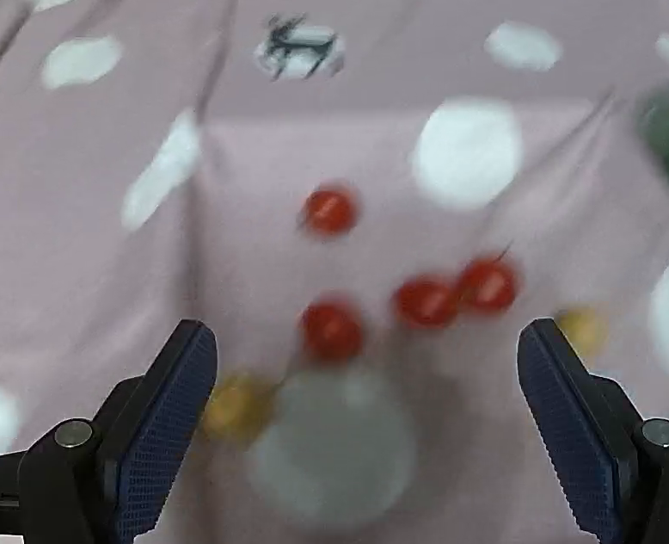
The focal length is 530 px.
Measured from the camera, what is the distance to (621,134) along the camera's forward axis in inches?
11.89

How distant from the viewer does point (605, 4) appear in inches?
18.89

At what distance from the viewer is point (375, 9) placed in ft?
1.47

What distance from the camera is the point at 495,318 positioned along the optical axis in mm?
253

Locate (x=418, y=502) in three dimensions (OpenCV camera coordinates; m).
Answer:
(0.032, 0.095, 0.201)

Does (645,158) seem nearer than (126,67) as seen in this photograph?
Yes

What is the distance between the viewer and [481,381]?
23.4cm

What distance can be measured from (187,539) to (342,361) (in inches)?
4.04

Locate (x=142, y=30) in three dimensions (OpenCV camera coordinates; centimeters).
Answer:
(-17.5, -20.7, 41.3)

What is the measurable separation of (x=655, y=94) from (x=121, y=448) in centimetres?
45.3

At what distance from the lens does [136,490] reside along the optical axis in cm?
7.5

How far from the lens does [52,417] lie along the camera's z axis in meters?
0.21

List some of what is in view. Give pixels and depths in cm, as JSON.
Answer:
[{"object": "bed", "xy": [461, 13], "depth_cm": 44.6}]

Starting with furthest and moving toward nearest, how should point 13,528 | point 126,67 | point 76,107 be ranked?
point 126,67, point 76,107, point 13,528

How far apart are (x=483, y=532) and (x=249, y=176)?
0.22 m

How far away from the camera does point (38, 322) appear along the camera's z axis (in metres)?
0.24

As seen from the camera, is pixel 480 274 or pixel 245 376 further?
pixel 480 274

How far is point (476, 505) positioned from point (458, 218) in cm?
16.2
